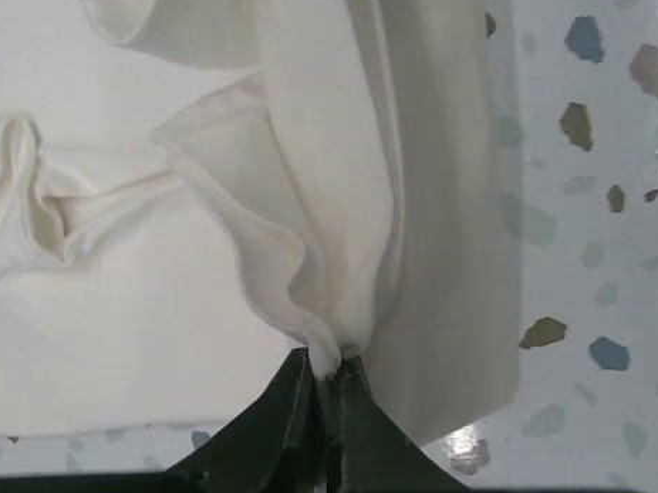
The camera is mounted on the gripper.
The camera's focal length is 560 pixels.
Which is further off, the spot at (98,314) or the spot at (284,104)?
spot at (98,314)
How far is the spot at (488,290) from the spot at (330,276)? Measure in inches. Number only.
3.8
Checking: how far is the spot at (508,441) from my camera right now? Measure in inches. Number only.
8.9
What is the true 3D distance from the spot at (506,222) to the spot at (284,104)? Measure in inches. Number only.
4.3
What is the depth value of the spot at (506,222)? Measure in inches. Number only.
8.7
